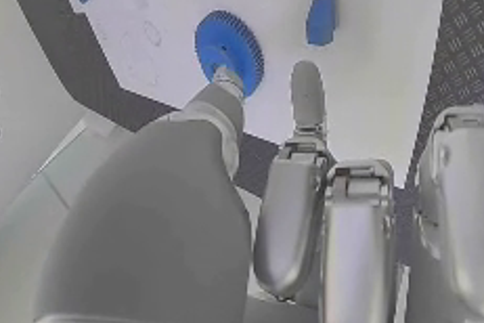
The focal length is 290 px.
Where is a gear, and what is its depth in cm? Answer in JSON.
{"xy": [225, 38], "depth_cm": 18.5}
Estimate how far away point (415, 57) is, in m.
0.14
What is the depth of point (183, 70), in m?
0.26
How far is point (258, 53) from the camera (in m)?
0.19
